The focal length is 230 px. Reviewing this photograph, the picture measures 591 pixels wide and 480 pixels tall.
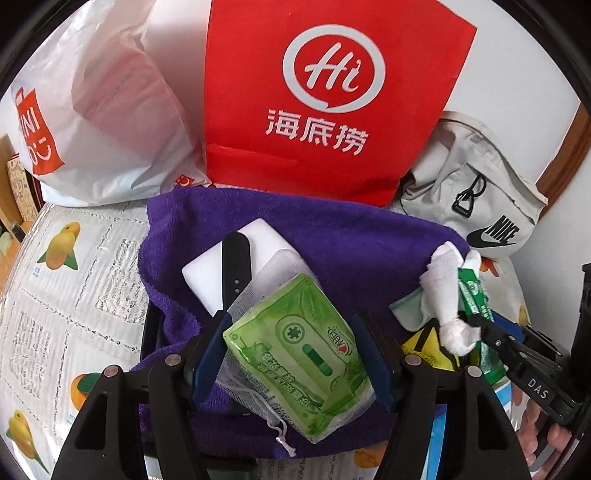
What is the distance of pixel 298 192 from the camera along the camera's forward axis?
0.823 feet

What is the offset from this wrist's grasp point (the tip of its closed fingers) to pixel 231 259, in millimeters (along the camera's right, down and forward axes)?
(-42, -33, 25)

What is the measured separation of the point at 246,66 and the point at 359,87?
0.098m

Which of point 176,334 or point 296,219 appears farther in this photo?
point 296,219

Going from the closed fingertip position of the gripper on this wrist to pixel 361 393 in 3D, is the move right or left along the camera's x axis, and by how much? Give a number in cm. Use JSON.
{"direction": "right", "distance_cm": 3.4}

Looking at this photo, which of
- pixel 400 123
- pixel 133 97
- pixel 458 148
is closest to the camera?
pixel 133 97

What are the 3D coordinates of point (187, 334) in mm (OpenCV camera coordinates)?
(-71, 53, 136)

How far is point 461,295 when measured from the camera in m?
0.172

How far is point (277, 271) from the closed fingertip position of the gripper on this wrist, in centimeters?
3.8

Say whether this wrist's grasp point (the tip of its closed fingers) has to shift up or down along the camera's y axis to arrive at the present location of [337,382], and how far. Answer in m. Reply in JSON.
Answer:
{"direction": "down", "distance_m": 0.022}

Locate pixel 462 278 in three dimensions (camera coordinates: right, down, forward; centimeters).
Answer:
(17.5, 2.2, 18.4)

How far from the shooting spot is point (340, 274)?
21.4cm

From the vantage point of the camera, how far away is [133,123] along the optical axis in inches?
5.36

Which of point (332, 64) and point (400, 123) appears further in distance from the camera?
point (400, 123)

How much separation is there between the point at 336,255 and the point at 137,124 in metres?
0.232

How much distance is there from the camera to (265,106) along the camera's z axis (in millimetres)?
172

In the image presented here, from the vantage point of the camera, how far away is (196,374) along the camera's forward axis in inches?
2.67

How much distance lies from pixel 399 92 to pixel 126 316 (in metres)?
0.305

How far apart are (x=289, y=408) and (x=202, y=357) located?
4.4cm

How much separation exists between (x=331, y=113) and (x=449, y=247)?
0.193 metres

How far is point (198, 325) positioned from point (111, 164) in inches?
6.62

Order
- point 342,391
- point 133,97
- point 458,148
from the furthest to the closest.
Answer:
point 458,148 → point 133,97 → point 342,391

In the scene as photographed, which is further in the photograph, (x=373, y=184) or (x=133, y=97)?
(x=373, y=184)

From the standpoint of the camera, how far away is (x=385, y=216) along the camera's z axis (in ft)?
0.757

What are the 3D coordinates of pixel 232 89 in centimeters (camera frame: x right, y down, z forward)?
(-5.4, -15.1, 15.8)

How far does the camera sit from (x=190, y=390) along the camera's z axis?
63 millimetres

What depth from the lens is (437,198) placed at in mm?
247
